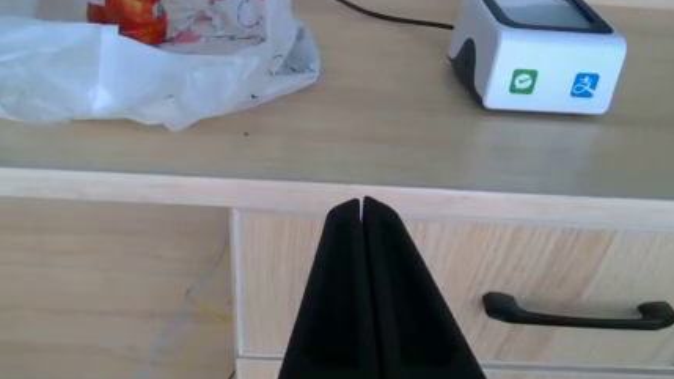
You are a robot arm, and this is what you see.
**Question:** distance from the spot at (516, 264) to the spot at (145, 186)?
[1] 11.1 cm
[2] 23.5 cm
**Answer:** 2

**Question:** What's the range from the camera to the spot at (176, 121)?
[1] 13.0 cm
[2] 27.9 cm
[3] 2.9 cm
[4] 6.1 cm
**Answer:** 2

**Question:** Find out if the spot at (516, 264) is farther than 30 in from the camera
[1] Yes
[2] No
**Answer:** 2

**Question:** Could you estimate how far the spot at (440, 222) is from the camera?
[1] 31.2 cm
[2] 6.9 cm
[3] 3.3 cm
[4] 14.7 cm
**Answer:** 1

